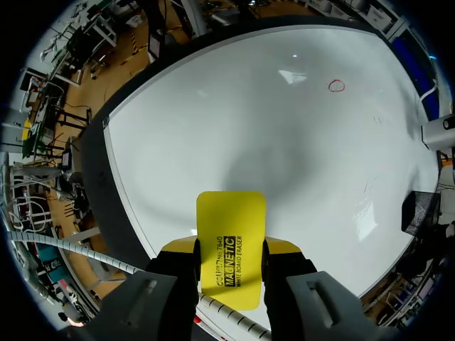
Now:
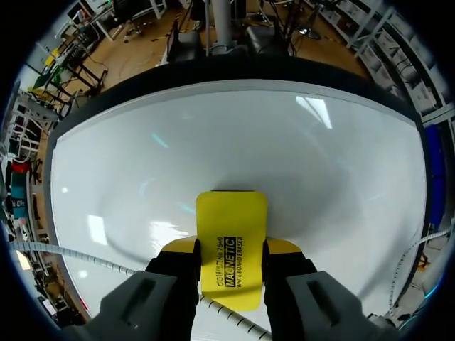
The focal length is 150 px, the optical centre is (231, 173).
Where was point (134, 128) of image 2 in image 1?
[248, 48]
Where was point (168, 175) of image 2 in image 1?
[291, 62]
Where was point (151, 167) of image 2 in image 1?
[278, 60]
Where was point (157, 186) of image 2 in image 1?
[289, 68]
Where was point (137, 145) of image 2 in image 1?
[258, 54]
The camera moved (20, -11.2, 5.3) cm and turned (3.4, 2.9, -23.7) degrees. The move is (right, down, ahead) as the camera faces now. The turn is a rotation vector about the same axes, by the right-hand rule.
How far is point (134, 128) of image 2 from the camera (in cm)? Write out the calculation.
Same point in image 1: (248, 48)
Lens distortion: too large to triangulate
Depth: about 13.6 cm
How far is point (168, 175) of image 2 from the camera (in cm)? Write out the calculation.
Same point in image 1: (291, 62)
Lens distortion: too large to triangulate
Depth: about 13.0 cm
